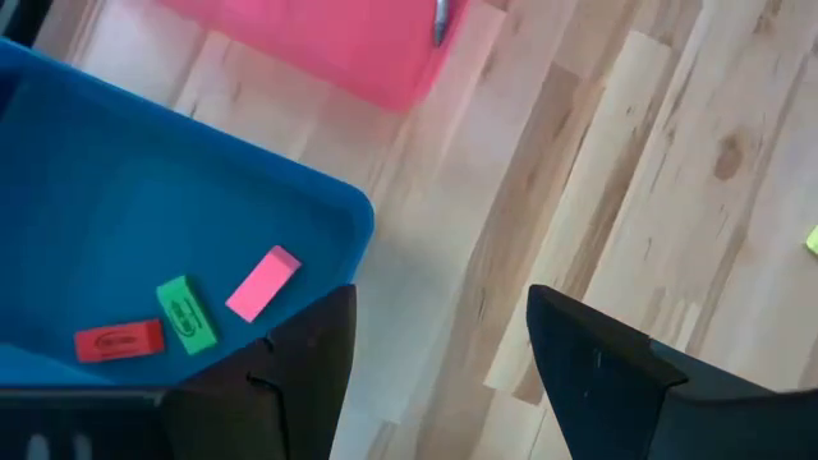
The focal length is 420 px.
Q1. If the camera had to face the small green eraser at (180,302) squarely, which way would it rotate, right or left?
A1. left

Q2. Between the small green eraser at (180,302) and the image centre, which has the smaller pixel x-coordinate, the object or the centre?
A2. the object

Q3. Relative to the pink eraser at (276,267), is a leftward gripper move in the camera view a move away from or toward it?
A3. toward

